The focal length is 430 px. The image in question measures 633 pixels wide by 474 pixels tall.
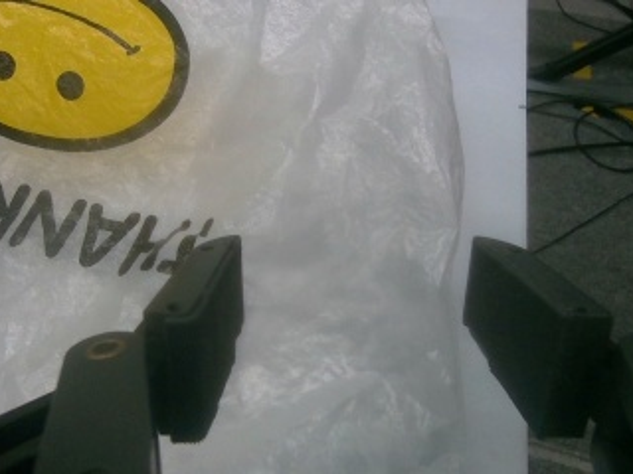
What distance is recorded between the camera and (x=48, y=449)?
49 mm

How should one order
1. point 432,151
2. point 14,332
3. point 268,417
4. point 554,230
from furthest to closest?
point 554,230 > point 432,151 > point 14,332 > point 268,417

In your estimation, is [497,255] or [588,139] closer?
[497,255]

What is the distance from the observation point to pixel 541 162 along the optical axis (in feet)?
3.59

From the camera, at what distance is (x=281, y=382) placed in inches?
6.06

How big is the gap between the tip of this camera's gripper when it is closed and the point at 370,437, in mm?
69

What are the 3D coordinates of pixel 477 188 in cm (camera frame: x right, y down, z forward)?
(7.5, -2.3, 20.0)

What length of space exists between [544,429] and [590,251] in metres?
1.05

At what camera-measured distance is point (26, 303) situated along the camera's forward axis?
0.17 metres

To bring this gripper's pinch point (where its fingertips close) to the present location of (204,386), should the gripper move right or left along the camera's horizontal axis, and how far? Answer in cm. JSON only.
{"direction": "left", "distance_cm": 2.7}

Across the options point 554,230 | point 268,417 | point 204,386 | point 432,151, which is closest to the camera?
point 204,386

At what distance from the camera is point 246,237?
18.6cm

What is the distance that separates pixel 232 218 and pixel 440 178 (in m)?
0.10

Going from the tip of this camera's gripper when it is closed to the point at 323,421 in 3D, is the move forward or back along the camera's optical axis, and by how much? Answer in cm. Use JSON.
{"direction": "forward", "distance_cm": 3.4}

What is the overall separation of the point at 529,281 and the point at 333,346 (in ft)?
0.31

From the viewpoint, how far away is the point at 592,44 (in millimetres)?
1148

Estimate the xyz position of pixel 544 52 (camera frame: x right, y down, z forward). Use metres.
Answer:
(0.719, -0.583, 1.347)

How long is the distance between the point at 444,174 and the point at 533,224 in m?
0.91

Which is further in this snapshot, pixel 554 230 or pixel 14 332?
pixel 554 230

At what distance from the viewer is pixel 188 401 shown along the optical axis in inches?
2.75

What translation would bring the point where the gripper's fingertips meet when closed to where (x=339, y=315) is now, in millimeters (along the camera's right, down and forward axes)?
(0, 24, 54)

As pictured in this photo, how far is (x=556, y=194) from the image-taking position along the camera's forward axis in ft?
3.41

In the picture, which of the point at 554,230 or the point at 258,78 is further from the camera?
the point at 554,230

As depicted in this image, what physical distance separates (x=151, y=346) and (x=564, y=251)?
106.0cm

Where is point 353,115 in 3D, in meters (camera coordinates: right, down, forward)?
(0.019, -0.062, 0.220)

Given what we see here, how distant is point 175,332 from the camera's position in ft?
0.22

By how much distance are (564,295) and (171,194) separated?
0.17 m
